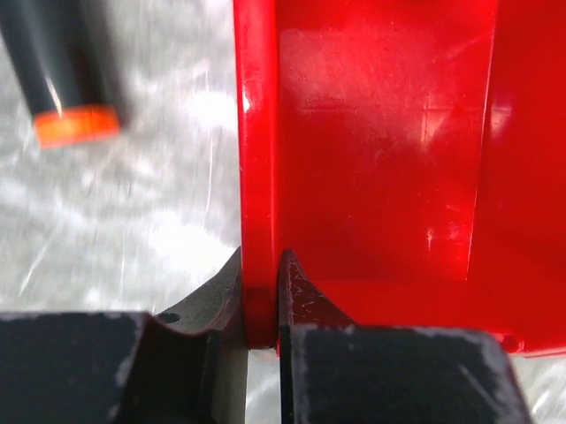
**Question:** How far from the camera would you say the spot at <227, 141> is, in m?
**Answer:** 0.170 m.

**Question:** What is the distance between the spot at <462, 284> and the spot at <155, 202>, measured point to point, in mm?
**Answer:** Roughly 165 mm in a straight line.

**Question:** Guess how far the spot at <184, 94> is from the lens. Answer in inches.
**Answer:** It's about 6.5 in away.

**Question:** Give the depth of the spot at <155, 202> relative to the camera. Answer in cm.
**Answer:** Roughly 17.7 cm.

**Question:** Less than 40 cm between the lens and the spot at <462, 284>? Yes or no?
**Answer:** yes

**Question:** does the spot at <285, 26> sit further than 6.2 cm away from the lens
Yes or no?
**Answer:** yes

